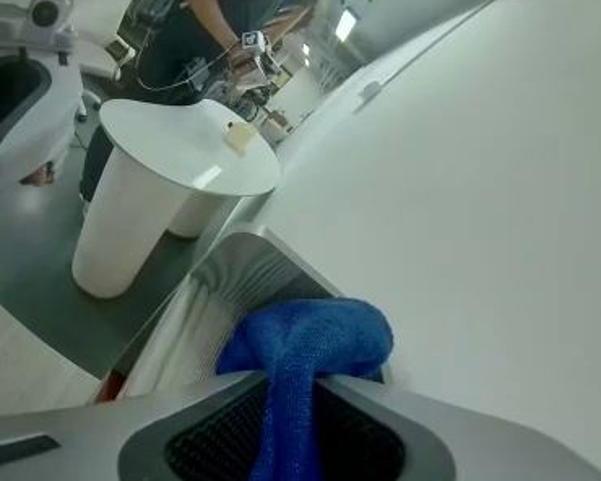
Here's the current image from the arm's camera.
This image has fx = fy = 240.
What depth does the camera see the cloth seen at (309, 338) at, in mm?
104
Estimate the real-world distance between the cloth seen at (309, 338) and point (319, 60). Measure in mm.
5594
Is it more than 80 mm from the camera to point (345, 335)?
Yep.
